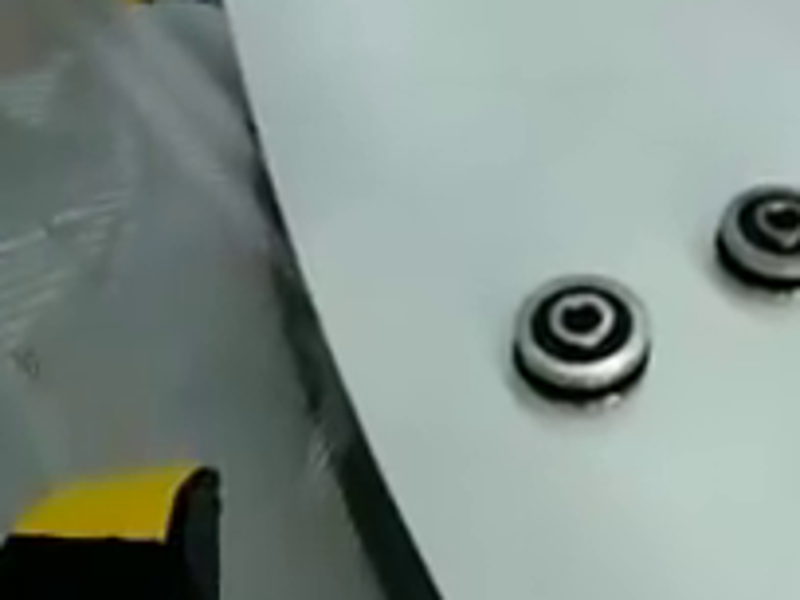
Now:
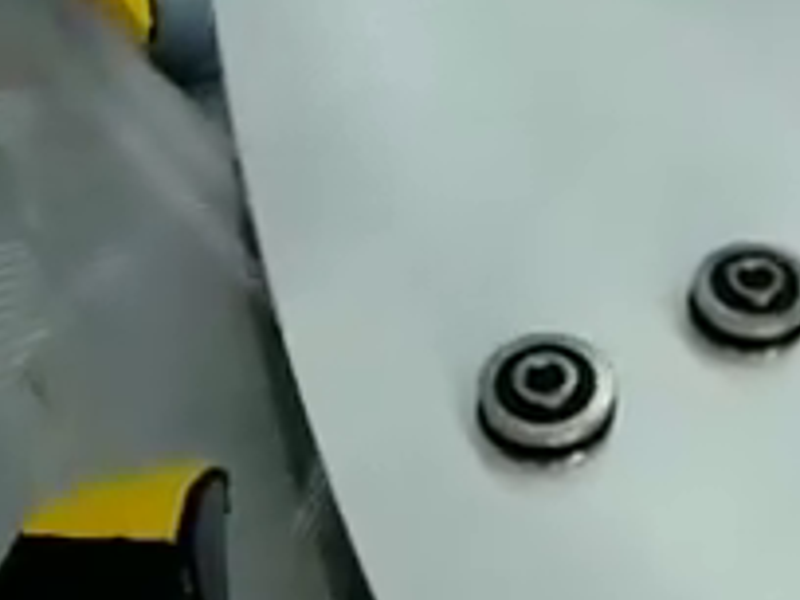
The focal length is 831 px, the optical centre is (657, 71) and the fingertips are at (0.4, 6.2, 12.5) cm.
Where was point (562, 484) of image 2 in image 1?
[599, 426]
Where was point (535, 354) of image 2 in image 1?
[570, 295]
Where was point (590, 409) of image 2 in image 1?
[625, 351]
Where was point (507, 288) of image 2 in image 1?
[529, 237]
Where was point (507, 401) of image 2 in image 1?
[544, 342]
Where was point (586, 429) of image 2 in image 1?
[621, 370]
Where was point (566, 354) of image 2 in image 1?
[601, 295]
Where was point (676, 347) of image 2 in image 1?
[706, 288]
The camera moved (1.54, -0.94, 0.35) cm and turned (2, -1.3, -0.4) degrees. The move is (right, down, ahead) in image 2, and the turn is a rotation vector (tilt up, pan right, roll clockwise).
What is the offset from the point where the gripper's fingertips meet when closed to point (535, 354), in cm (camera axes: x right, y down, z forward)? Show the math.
Match in image 1: (570, 295)
Lens distortion: small
Corrected for the turn = (570, 295) rotated by (-2, 1.3, 0.4) degrees = (587, 325)
Parallax in x = 587 − 535 = 52 px
Pixels from centre = 587 − 657 = -70 px
Depth = (focal length × move right − pixels from centre × move ahead) ÷ parallax = (831 × 1.54 − (-70) × 0.35) ÷ 52 = (1279.74 − (-24.5)) ÷ 52 = 1304.24 ÷ 52 = 25.1 cm
Right of the camera ≈ -3.9 cm
Down from the camera ≈ 8.9 cm
Offset = (right, down, depth) − fingertips = (-3.9, 8.9, 25.1) − (0.4, 6.2, 12.5) = (-4.3, 2.7, 12.6) cm
Between the fingers? no
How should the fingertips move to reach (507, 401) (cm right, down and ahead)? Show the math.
Match in image 1: (544, 342)
Lens distortion: too large to triangulate
Estimated depth ≈ 23.3 cm
Right of the camera ≈ -4.5 cm
Down from the camera ≈ 9.9 cm
Offset = (right, down, depth) − fingertips = (-4.5, 9.9, 23.3) − (0.4, 6.2, 12.5) = (-4.9, 3.7, 10.8) cm
Between the fingers? no
